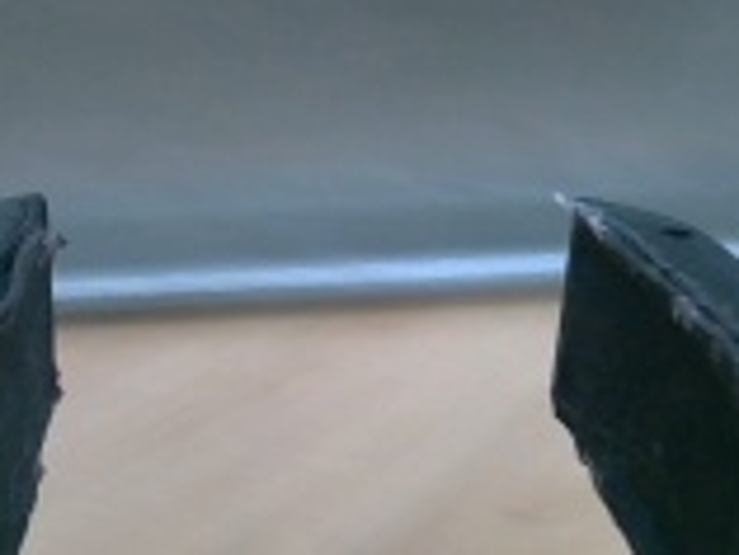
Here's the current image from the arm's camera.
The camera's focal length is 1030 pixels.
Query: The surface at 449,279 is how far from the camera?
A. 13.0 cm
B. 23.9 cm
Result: B. 23.9 cm
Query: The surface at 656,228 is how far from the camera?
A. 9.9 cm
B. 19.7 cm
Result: A. 9.9 cm
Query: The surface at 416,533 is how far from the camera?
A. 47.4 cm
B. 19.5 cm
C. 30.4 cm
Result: B. 19.5 cm
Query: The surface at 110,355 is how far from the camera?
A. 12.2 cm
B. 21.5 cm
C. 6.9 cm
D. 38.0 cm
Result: B. 21.5 cm
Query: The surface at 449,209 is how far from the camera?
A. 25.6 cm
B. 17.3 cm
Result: A. 25.6 cm
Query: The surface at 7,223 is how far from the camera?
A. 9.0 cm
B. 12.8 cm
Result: A. 9.0 cm
